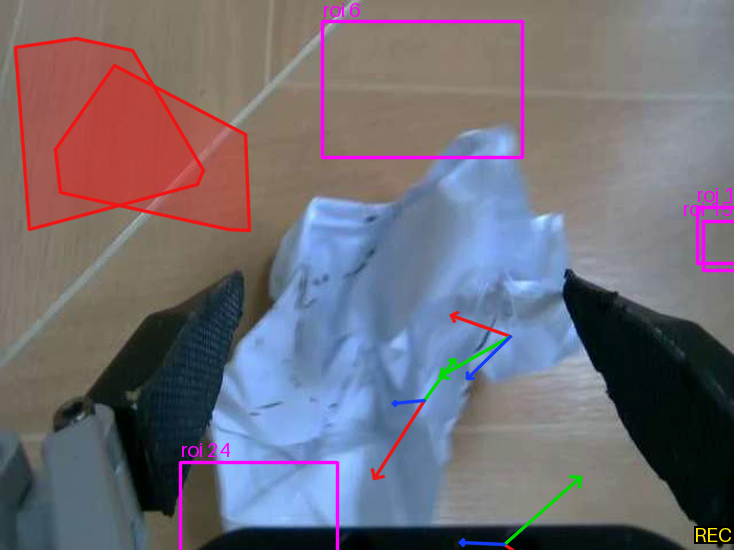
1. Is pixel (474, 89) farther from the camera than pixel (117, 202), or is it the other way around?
pixel (474, 89)
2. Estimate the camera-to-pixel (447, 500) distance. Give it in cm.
16.5 cm
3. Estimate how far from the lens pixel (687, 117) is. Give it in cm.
22.0 cm
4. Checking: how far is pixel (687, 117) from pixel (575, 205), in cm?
9.2 cm
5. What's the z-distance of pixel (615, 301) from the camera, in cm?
9.7 cm
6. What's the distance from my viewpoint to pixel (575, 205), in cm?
20.2 cm
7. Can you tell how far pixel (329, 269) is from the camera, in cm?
16.6 cm
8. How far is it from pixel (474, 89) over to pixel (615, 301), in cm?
14.6 cm
